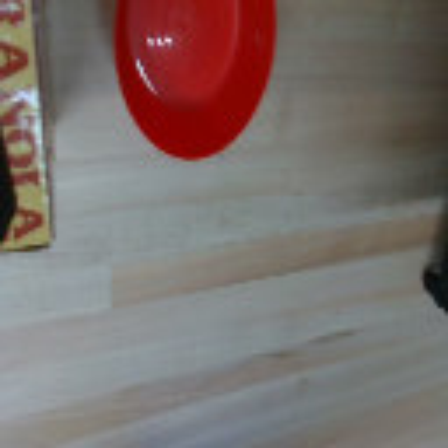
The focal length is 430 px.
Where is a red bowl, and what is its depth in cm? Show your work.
Location: (194, 71)
Edges: (120, 80), (267, 80)
Size in pixels = 267 - 120 = 147 px
Real size: about 11.3 cm
Distance from the camera = focal length * real size / size in pixels = 430 * 11.3 / 147 = 33.1 cm
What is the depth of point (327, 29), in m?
0.379
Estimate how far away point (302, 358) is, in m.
0.500
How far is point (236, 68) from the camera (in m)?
0.353
